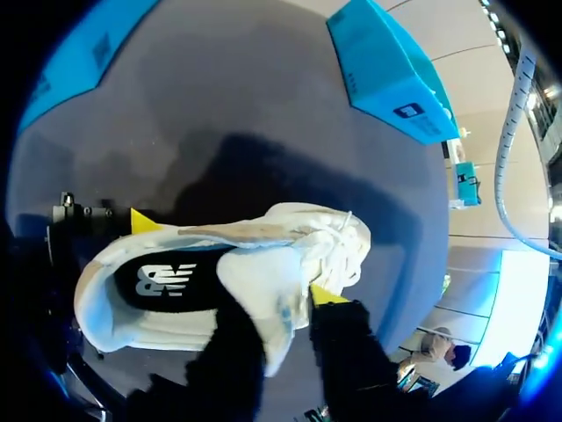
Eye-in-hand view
Of the two, the black insole located at (162, 280) and the surface at (380, 192), which one is farther back? The surface at (380, 192).
How far into the scene is the surface at (203, 107), counting from the camera in centimetres? A rough figure will do. 17 cm.
How far is the surface at (356, 91) from where the picture was taken in centimetres? A rough figure will do. 26 cm.
Estimate depth: the surface at (340, 179). Answer in centimetres. A rough figure will do. 26 cm.
What is the distance between the camera and the surface at (427, 108) in centimetres? A rough figure will do. 24 cm.
Any idea how far the surface at (380, 192) is from the black insole located at (162, 280) in centimetres? A rough figure will do. 35 cm.
Tell me how far into the scene the surface at (226, 213) sits, measured from the camera. Answer in centimetres. A rough figure will do. 18 cm.
